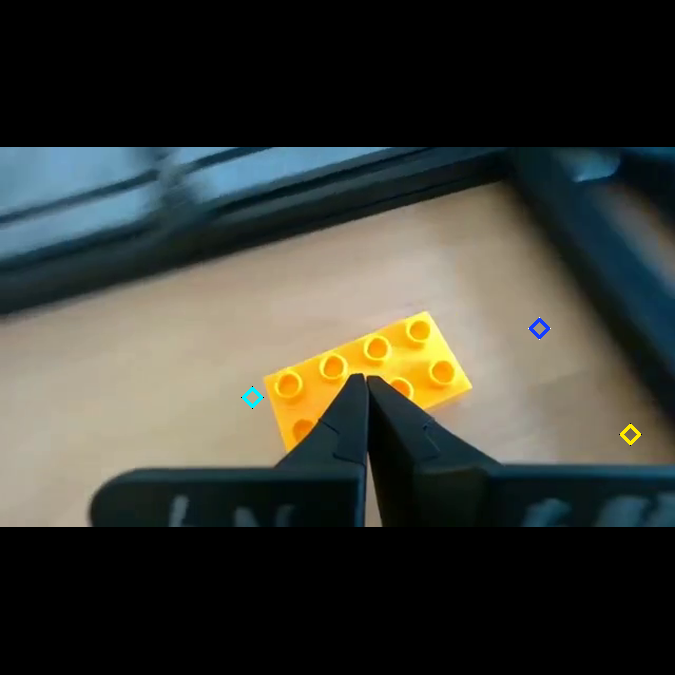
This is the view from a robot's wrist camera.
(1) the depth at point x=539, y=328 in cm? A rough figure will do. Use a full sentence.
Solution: From the viewpoint of this photo, point x=539, y=328 is 13 centimeters away.
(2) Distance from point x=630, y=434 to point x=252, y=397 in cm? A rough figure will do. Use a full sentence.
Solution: The 3D distance between point x=252, y=397 and point x=630, y=434 comes to 13 centimeters.
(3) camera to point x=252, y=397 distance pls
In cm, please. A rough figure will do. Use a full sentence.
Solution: The depth of point x=252, y=397 is 13 centimeters.
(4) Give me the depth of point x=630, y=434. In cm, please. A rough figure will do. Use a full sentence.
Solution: Point x=630, y=434 sits 11 centimeters from the camera.
